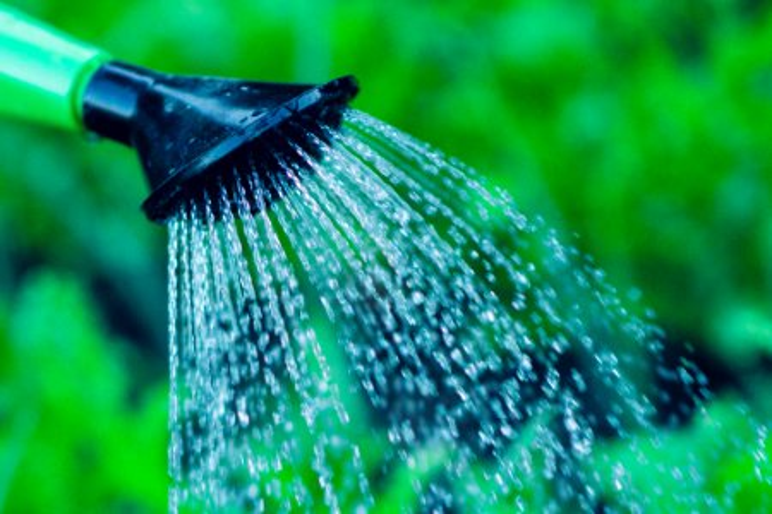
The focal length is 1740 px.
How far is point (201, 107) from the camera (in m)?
0.652
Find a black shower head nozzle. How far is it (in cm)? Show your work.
Position in the image: (203, 124)
Opposite edges: (86, 127), (340, 117)
Apparent size = √((340 − 86)² + (127 − 117)²) = 254 px
Actual size ≈ 9.5 cm
Depth = focal length × actual size ÷ apparent size = 1740 × 9.5 ÷ 254 = 65.1 cm
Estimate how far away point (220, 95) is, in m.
0.654
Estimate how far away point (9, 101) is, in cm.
69.2
